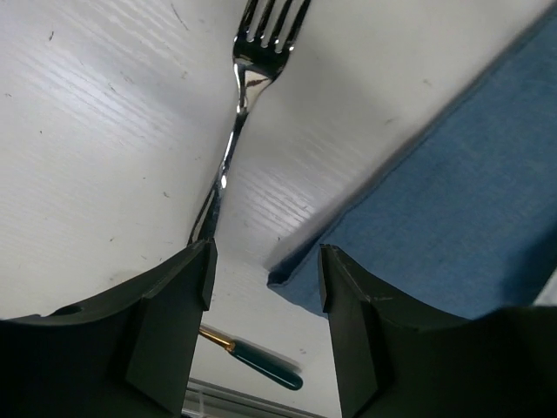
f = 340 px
> The gripper needs to line up with the cloth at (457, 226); what side-to-side move does that take? (in cm) Use signs: + is right.
12.6
> Teleop check — nudging the hand 9.5 cm forward, would it still be short of the cloth? Yes or no?
no
> State the distance between the gripper fingertips and the fork. (in cm)
8.8
